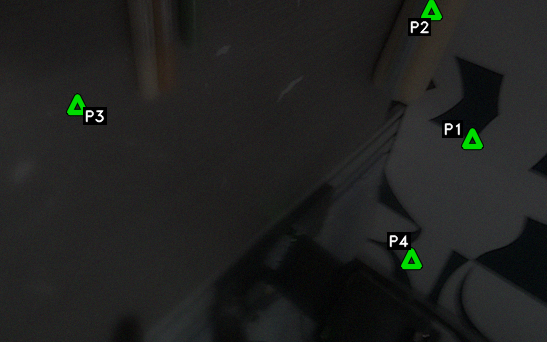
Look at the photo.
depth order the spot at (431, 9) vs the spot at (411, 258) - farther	the spot at (411, 258)
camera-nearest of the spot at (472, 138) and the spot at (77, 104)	the spot at (77, 104)
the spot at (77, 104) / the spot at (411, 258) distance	72 cm
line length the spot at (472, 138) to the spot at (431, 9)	25 cm
